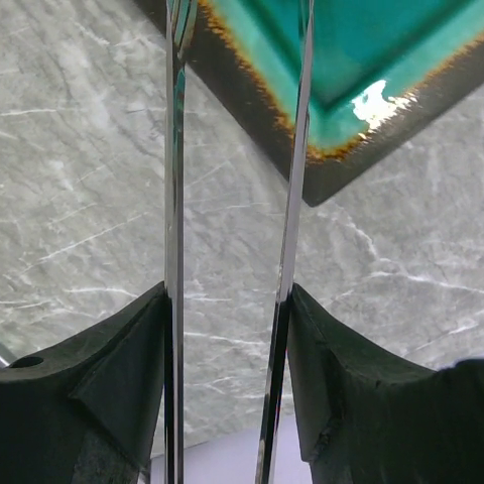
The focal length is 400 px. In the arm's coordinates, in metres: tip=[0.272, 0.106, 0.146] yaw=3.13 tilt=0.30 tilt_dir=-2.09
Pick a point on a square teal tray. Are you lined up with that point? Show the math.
Square teal tray: at (394, 61)
Going straight down, the gripper lands at: (205, 149)
Gap right in the image ~ 0.112 m
Gap up in the image ~ 0.053 m
Image right, in the arm's axes = (cos(yaw), sin(yaw)) = (cos(3.13), sin(3.13)) = (-1.000, 0.012)
Image up, in the arm's axes = (-sin(yaw), cos(yaw)) = (-0.012, -1.000)
Move = gap right * image right + gap up * image up = 0.112 * (-1.000, 0.012) + 0.053 * (-0.012, -1.000) = (-0.113, -0.052) m
Goal = tip + move = (0.272, 0.106) + (-0.113, -0.052) = (0.159, 0.054) m
Length of the move = sqrt((-0.113)**2 + (-0.052)**2) = 0.124 m
Lined up (within 0.02 m)? 0.124 >= 0.02, so no
